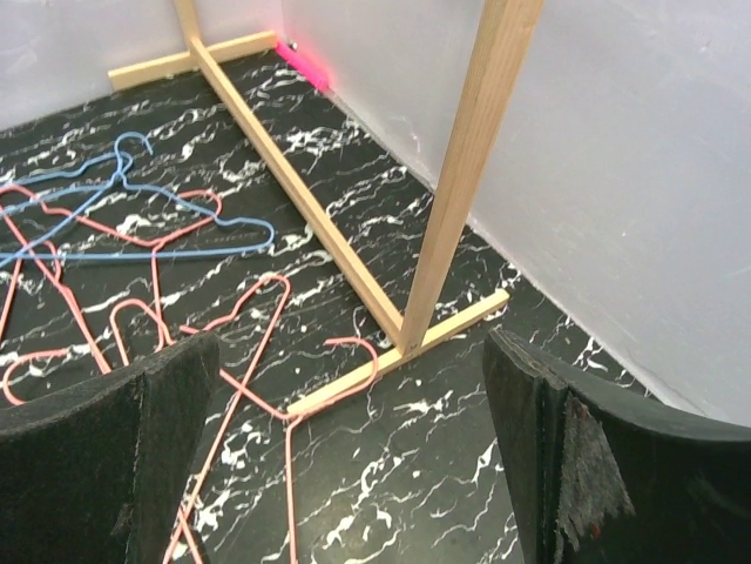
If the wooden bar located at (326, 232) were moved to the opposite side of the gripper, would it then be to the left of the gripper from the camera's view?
No
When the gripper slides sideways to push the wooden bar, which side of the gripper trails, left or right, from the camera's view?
Right
